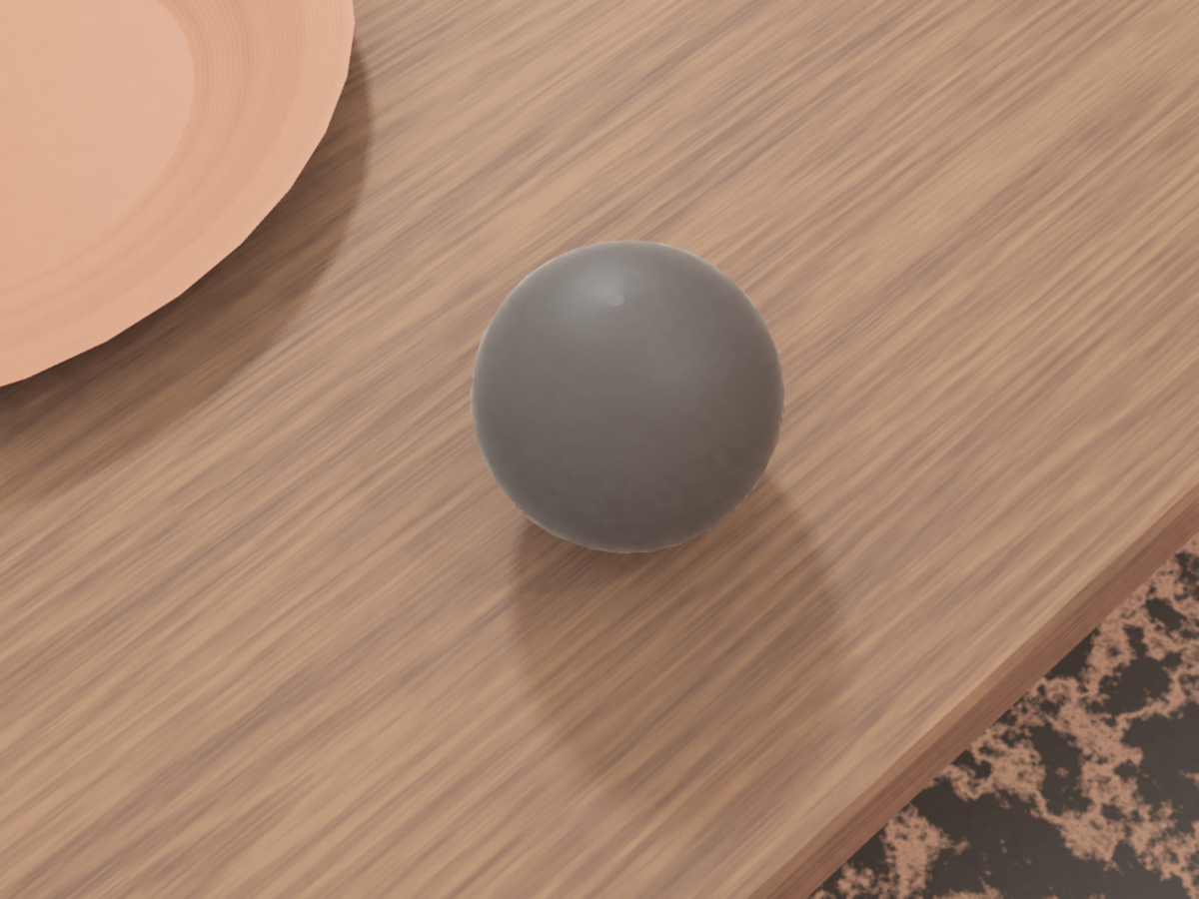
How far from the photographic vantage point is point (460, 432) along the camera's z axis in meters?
0.381

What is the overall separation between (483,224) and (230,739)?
15.0 cm

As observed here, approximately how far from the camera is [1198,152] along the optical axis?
410 millimetres

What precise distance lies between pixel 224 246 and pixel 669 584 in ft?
0.454

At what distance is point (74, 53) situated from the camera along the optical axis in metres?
0.460

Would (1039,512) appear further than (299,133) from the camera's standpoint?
No

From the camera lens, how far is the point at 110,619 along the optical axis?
361mm

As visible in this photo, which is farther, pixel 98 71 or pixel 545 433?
pixel 98 71

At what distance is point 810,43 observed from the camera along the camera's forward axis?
443 mm

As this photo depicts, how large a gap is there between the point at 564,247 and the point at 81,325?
120 millimetres

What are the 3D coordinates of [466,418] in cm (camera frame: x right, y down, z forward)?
(-3.2, -0.8, 38.3)

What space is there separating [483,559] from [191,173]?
0.468ft

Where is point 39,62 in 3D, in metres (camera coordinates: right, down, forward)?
(-0.161, -0.111, 0.459)

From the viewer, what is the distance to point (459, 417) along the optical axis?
0.384m

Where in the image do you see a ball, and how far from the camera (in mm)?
(627, 396), 308 mm

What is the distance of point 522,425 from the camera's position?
1.039ft

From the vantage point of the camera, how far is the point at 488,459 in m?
0.333

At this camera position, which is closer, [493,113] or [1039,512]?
[1039,512]
